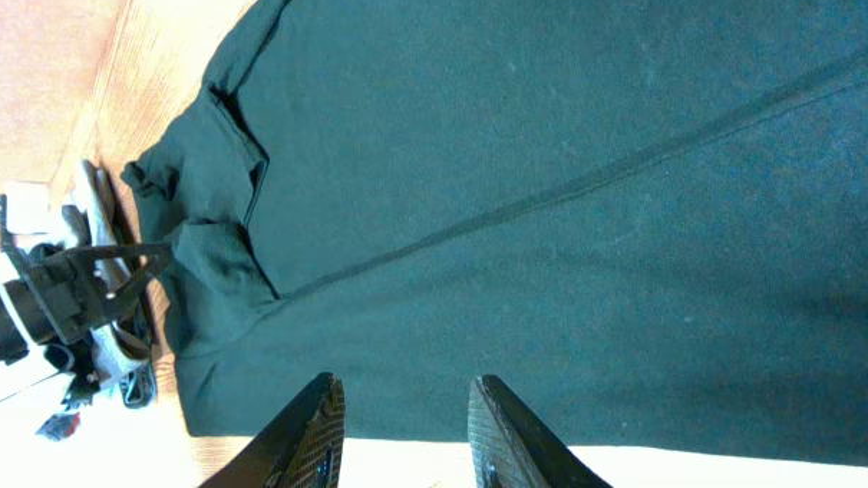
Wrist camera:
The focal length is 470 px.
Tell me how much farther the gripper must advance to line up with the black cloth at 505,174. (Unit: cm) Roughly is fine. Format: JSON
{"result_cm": 16}
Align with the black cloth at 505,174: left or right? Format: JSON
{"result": "right"}
